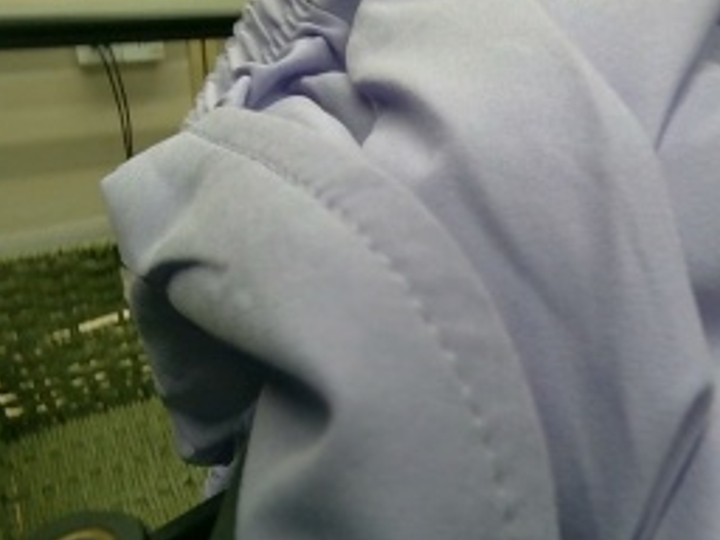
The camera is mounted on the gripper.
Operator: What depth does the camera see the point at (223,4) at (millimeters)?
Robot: approximately 1217 mm
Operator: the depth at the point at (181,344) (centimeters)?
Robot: approximately 8.5 cm
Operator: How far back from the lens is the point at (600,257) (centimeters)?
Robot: approximately 6.2 cm
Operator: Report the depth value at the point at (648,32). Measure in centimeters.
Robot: approximately 7.5 cm
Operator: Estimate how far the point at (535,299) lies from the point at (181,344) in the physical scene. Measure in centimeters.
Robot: approximately 4.9 cm
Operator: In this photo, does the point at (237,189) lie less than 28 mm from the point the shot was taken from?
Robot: no
